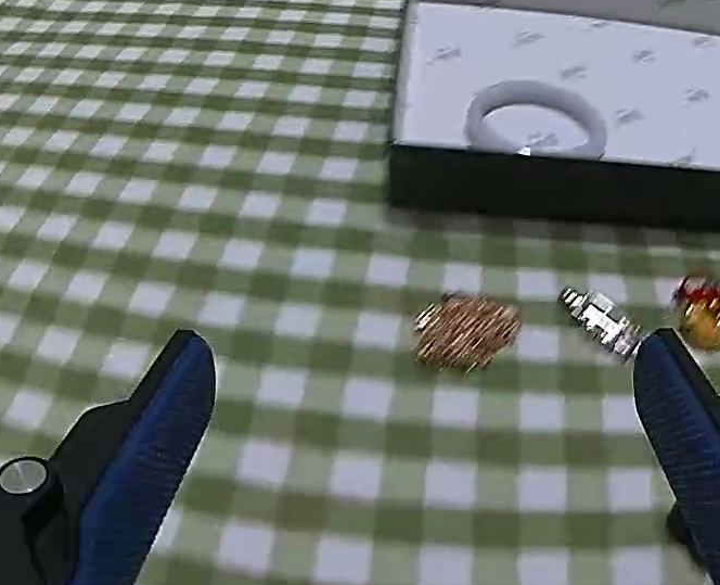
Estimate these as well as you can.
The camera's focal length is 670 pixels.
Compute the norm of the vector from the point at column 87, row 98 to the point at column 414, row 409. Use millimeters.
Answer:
About 247 mm.
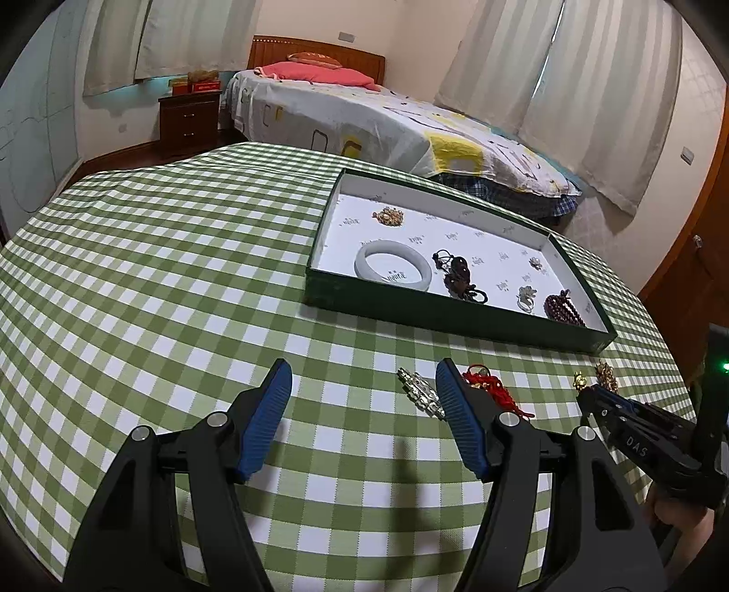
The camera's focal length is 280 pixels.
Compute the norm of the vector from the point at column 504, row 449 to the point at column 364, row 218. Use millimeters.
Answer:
About 281 mm.
